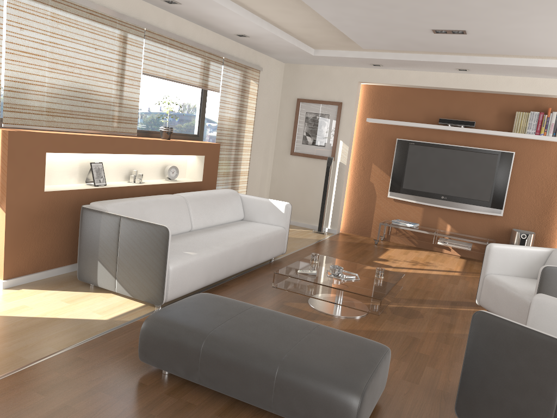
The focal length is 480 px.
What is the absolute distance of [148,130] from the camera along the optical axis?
534 centimetres

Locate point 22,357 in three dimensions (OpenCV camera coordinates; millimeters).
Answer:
(-1451, 841, 2736)

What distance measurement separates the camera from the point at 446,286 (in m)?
5.27

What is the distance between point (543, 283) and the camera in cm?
378

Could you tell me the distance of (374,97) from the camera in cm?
729

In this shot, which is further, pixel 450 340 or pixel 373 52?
pixel 373 52

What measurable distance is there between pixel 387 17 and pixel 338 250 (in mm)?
3128

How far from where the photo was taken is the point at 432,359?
3.37 m

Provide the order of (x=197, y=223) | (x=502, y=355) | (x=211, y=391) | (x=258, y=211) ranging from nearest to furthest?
1. (x=502, y=355)
2. (x=211, y=391)
3. (x=197, y=223)
4. (x=258, y=211)

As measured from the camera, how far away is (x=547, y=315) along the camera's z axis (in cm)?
287

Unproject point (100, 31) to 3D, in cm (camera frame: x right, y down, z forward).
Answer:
(-155, -155, 422)

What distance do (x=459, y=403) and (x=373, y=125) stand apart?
210 inches

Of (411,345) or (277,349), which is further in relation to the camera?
(411,345)

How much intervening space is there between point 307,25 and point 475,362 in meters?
3.92

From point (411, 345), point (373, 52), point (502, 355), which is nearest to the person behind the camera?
point (502, 355)

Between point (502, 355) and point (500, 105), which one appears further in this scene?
point (500, 105)

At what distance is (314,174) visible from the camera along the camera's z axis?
24.8ft

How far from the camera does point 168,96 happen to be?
5.30m

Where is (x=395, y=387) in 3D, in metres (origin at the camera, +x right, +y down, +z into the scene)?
(0.71, 1.08, 2.91)

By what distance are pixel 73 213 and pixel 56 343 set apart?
1536 mm

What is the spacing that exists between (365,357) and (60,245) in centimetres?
287

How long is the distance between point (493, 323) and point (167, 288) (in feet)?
7.39

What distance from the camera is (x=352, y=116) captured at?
7199 millimetres
